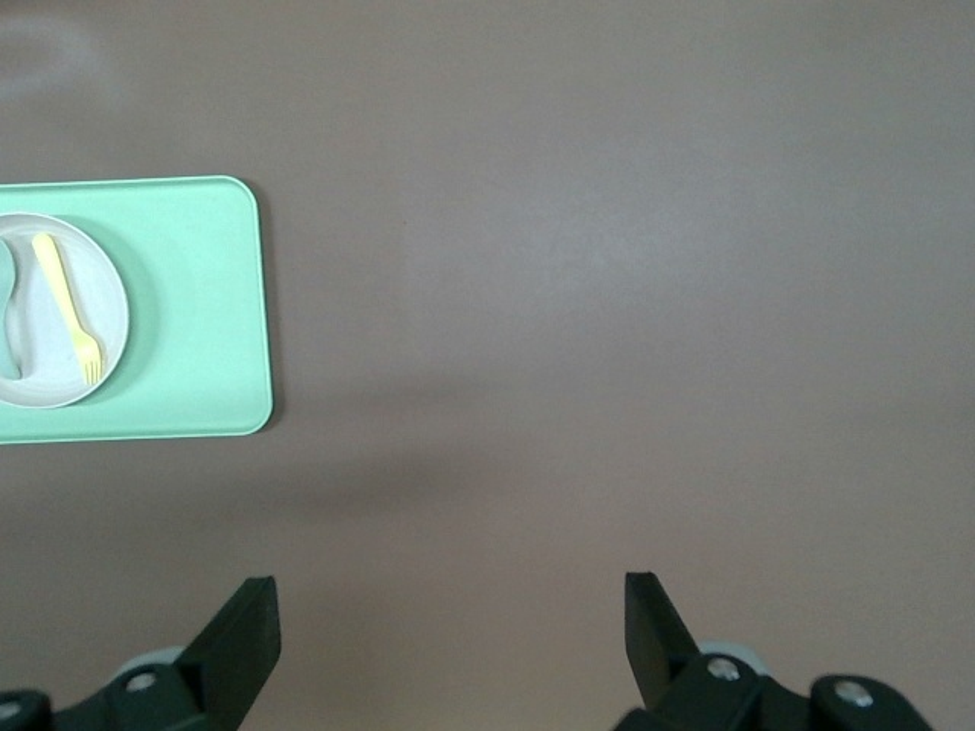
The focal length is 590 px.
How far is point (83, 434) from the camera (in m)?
0.624
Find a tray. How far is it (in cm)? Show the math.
Position in the image: (180, 236)
Edges: (127, 179), (137, 438)
Span in pixels = √((137 − 127)² + (438 − 179)²) = 259 px
True span ≈ 26.9 cm
Distance = focal length × true span ÷ span in pixels = 590 × 26.9 ÷ 259 = 61.3 cm
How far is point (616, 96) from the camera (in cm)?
58.7
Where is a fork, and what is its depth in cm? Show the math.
Position in the image: (86, 346)
Edges: (41, 234), (98, 382)
Span in pixels = √((98 − 41)² + (382 − 234)²) = 159 px
True span ≈ 16.0 cm
Distance = focal length × true span ÷ span in pixels = 590 × 16.0 ÷ 159 = 59.4 cm
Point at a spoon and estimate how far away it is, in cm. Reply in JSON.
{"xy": [8, 273], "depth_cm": 59.1}
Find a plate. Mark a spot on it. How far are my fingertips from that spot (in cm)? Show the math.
Where the fingertips would meet: at (452, 582), depth ≈ 16.4 cm
Plate: at (52, 381), depth ≈ 61.3 cm
Forward = object depth − fingertip depth = 61.3 − 16.4 = 44.9 cm
Right of the fingertips ≈ -45.0 cm
Down from the fingertips ≈ -4.6 cm
Distance = √(forward² + right² + down²) = √(44.9² + (-45.0)² + (-4.6)²) = 63.7 cm
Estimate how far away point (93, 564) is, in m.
0.643
